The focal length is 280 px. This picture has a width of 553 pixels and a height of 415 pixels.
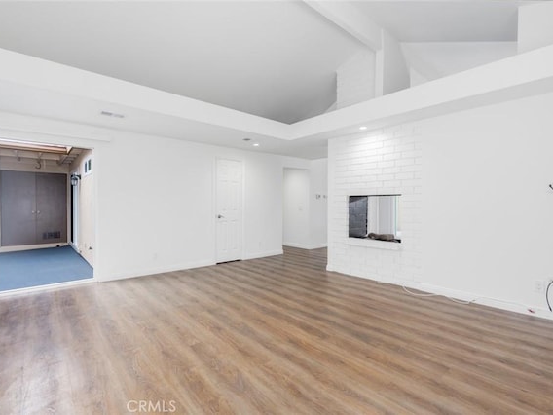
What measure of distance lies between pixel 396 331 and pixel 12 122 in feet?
17.8

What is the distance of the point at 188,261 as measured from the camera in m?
5.60

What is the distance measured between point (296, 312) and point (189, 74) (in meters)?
4.33

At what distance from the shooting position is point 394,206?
4.68m

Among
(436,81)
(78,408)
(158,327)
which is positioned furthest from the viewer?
(436,81)

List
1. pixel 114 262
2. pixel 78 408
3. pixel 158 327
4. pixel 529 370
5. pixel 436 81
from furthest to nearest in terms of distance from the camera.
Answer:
1. pixel 114 262
2. pixel 436 81
3. pixel 158 327
4. pixel 529 370
5. pixel 78 408

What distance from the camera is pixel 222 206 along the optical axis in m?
6.18

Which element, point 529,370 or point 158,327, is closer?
point 529,370

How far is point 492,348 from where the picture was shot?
8.61 feet

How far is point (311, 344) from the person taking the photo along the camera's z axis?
103 inches

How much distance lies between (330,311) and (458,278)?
1942 mm

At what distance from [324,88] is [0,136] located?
5822mm

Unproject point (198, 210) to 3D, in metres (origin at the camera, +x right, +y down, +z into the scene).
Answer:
(-1.62, 0.07, 5.77)

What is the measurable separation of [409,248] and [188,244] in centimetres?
398

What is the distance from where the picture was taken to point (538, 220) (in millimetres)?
3427

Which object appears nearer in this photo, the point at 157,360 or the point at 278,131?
the point at 157,360

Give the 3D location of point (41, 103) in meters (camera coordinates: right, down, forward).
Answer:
(-2.87, -1.27, 3.36)

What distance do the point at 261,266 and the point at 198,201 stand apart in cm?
187

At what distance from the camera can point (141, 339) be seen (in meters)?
2.64

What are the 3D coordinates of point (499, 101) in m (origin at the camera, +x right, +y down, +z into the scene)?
(2.77, -1.31, 3.64)

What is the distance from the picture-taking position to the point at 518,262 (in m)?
3.55

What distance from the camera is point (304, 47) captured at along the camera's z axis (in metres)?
5.00

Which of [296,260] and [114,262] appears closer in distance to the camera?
[114,262]
